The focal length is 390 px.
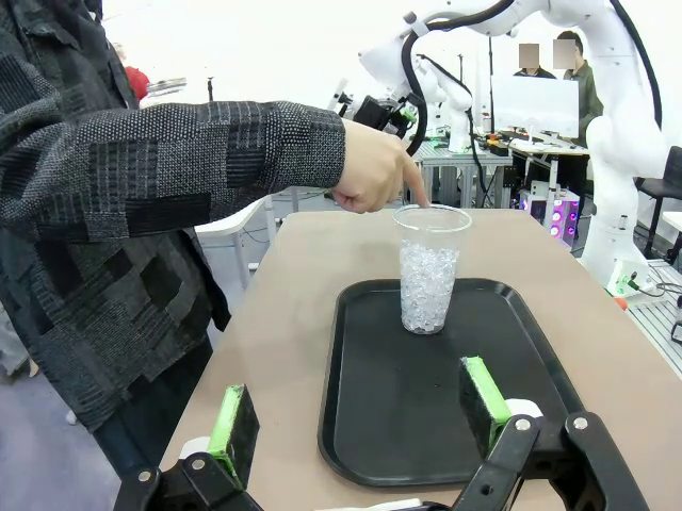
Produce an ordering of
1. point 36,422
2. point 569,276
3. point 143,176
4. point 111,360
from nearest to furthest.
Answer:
point 143,176, point 111,360, point 569,276, point 36,422

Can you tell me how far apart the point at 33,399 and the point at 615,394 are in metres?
2.127

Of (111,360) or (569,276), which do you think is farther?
(569,276)

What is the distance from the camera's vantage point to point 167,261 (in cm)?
45.7

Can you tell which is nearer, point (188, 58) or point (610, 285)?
point (610, 285)

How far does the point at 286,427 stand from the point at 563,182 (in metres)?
2.841

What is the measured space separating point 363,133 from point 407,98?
26.1 centimetres

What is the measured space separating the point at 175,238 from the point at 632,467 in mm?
600

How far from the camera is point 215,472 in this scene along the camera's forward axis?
87 mm

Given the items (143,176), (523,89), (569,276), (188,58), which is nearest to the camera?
(143,176)

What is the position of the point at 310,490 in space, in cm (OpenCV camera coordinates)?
(-2.7, 19.4, 28.8)

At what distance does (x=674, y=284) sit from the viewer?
71.5 cm

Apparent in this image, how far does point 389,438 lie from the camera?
1.097 ft

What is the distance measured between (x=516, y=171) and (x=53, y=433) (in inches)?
123.68

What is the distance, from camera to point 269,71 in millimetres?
3152

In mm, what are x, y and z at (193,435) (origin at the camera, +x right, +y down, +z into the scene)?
(-149, 175, 341)

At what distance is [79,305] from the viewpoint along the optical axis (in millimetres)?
326

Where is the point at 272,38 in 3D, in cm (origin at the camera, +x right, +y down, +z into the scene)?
(-62.2, -199.0, 301.2)

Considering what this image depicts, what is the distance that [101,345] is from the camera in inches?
13.77

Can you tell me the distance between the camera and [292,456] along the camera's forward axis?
1.057 feet

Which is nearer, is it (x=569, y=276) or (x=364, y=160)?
(x=364, y=160)

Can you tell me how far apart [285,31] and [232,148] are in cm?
336.7

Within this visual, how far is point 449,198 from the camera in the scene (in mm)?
2815
